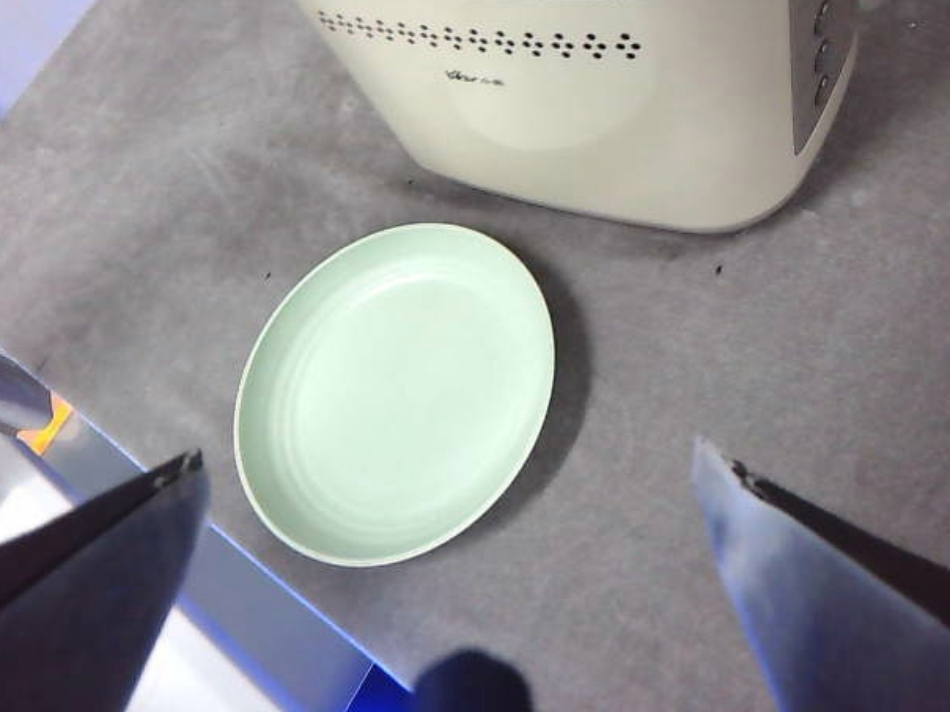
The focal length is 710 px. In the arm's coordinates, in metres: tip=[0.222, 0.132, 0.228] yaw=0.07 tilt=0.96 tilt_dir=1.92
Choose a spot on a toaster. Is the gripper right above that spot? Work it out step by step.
Toaster: pixel (661, 91)
Spot straight below the gripper: (637, 632)
Error right in the picture ≈ 0.050 m
Error up in the picture ≈ 0.174 m
Picture right, in the arm's axes = (cos(yaw), sin(yaw)) = (cos(0.07), sin(0.07)) = (0.998, 0.070)
Picture up, in the arm's axes = (-sin(yaw), cos(yaw)) = (-0.070, 0.998)
Move = error right × picture right + error up × picture up = 0.050 × (0.998, 0.070) + 0.174 × (-0.070, 0.998) = (0.038, 0.177) m
Goal = tip + move = (0.222, 0.132) + (0.038, 0.177) = (0.260, 0.309) m
Distance to move = √(0.038² + 0.177²) = 0.181 m
Lined up (within 0.02 m)? 0.181 ≥ 0.02, so no
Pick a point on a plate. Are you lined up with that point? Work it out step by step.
Plate: pixel (395, 390)
Spot straight below the gripper: (637, 632)
Error right in the picture ≈ -0.118 m
Error up in the picture ≈ 0.131 m
Picture right, in the arm's axes = (cos(yaw), sin(yaw)) = (cos(0.07), sin(0.07)) = (0.998, 0.070)
Picture up, in the arm's axes = (-sin(yaw), cos(yaw)) = (-0.070, 0.998)
Move = error right × picture right + error up × picture up = -0.118 × (0.998, 0.070) + 0.131 × (-0.070, 0.998) = (-0.127, 0.122) m
Goal = tip + move = (0.222, 0.132) + (-0.127, 0.122) = (0.095, 0.254) m
Distance to move = √((-0.127)² + 0.122²) = 0.176 m
Lined up (within 0.02 m)? 0.176 ≥ 0.02, so no
